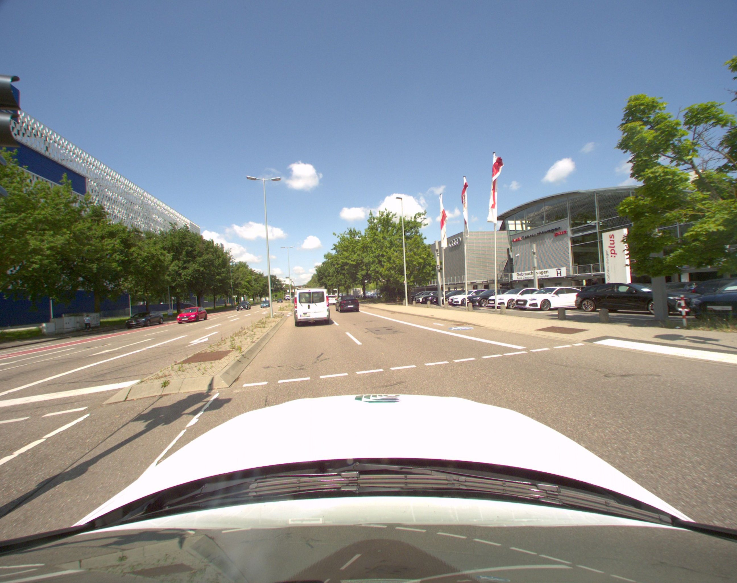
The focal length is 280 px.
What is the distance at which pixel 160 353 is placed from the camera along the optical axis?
29.8ft

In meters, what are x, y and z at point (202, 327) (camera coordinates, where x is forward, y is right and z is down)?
(19.27, -11.94, 2.60)

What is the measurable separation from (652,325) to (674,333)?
4.90ft

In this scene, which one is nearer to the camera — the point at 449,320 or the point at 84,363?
the point at 84,363

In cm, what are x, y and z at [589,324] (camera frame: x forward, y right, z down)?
(912, 713, 114)

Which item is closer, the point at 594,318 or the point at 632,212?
the point at 632,212

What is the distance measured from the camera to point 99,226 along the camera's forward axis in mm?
29863

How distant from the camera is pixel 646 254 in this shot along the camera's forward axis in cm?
842

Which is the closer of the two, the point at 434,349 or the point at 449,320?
the point at 434,349

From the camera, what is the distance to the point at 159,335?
634 inches

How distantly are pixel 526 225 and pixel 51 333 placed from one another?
51336 mm

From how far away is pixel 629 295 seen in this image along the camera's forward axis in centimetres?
1253

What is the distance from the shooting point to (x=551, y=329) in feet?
29.7

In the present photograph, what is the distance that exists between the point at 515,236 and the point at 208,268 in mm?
51191

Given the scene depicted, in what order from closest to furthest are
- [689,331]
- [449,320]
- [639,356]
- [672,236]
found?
[639,356]
[689,331]
[672,236]
[449,320]

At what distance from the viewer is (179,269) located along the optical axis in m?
47.5

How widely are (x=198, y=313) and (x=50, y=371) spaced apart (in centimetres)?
2131

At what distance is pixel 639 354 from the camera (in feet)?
18.5

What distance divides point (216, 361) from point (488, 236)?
53.5 metres

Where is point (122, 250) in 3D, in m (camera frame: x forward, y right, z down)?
(29.89, -27.25, -4.26)

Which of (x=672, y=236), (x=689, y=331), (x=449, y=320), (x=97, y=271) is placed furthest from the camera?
(x=97, y=271)

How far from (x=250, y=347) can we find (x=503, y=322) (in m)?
9.63

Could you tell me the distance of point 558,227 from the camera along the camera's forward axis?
3204 centimetres
